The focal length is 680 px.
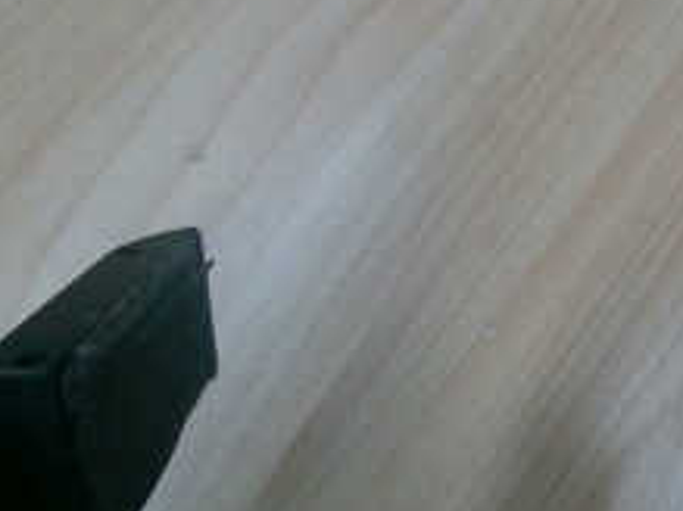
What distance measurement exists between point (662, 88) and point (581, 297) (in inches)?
2.55

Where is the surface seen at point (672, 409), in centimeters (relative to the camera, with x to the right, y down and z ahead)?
(6.4, 3.0, 12.3)

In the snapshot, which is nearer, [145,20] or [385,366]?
[385,366]

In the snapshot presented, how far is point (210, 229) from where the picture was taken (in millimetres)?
145

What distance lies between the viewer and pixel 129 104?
162 millimetres

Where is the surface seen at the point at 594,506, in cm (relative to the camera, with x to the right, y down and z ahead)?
(4.5, 4.5, 11.5)

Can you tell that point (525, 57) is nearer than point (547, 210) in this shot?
No

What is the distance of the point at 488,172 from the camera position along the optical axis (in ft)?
0.491

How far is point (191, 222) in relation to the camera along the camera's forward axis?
146 mm

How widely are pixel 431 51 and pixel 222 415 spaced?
0.330 feet

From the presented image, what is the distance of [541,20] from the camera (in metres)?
0.173

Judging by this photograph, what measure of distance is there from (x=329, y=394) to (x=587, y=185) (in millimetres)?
74

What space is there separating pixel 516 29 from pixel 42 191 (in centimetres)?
11.8

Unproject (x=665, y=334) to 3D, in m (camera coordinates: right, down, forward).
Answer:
(0.066, 0.016, 0.130)

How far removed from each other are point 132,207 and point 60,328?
7.7 centimetres

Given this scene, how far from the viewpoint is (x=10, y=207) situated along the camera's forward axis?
149 mm

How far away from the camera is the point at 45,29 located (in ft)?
0.569

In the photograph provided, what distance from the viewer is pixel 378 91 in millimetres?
162

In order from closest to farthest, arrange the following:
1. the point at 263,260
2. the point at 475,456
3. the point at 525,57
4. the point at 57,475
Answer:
1. the point at 57,475
2. the point at 475,456
3. the point at 263,260
4. the point at 525,57

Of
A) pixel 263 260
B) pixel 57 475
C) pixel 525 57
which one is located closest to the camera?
pixel 57 475

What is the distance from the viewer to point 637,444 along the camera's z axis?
0.393 ft

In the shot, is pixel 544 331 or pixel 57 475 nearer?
pixel 57 475

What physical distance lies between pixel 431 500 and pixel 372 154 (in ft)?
0.248
